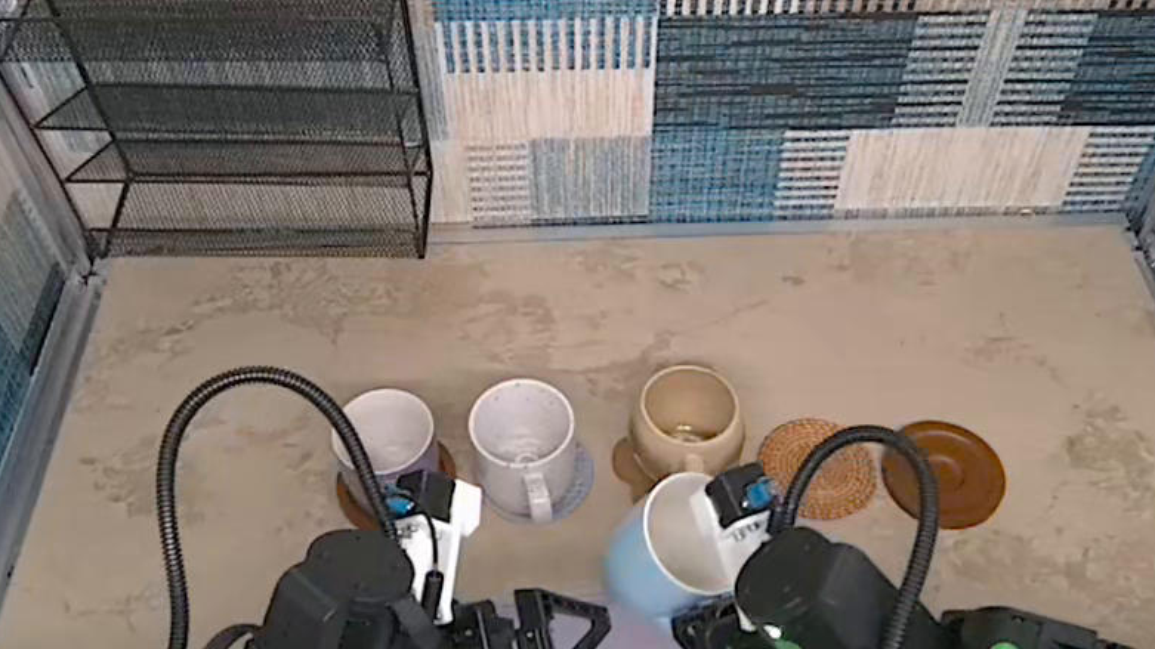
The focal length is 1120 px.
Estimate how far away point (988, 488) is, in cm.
101.3
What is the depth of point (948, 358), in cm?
112.6
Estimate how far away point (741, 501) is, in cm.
66.7
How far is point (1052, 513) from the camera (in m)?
1.002
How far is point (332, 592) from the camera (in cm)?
55.3
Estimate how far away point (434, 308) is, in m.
1.170
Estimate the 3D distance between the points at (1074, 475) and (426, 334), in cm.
63.9
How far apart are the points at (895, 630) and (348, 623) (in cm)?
26.8
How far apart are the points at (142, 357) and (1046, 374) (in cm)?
90.4
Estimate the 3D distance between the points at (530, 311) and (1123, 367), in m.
0.593
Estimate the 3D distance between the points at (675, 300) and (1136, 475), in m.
0.467
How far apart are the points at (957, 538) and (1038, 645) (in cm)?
47.1
